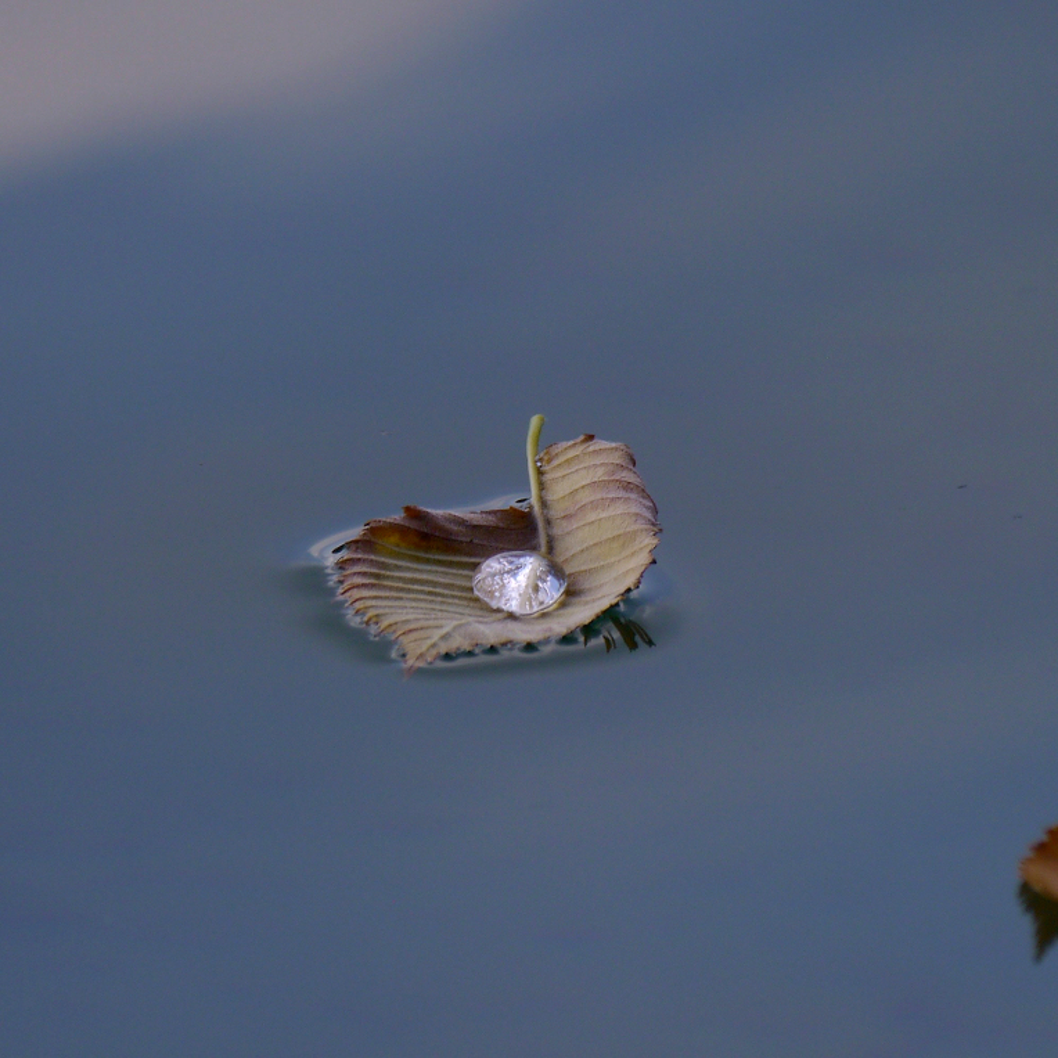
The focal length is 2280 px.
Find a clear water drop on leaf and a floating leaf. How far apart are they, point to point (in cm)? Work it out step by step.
Clear water drop on leaf: pixel (519, 582), depth ≈ 31.0 cm
Floating leaf: pixel (507, 560), depth ≈ 31.4 cm
Offset in the image plane ≈ 0.4 cm
Depth offset = 31.4 - 31.0 = 0.4 cm
Total distance = sqrt(offset in the image plane^2 + depth offset^2) = sqrt(0.4^2 + 0.4^2) = 0.6 cm
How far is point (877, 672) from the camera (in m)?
0.299
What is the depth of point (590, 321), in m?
0.351
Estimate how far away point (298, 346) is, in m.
0.345
